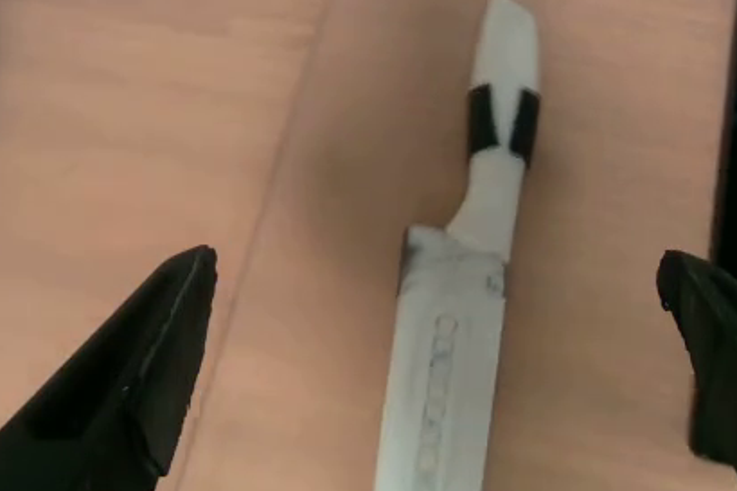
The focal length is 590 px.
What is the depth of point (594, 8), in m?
0.317
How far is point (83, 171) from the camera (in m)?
0.294
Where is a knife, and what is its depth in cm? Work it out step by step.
Location: (446, 389)
Edges: (400, 288), (503, 302)
Size in the image = √((503 − 400)² + (302 − 288)²) = 104 px
True size ≈ 4.6 cm
Distance from the camera = focal length × true size ÷ size in the image = 590 × 4.6 ÷ 104 = 26.1 cm
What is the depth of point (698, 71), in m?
0.304
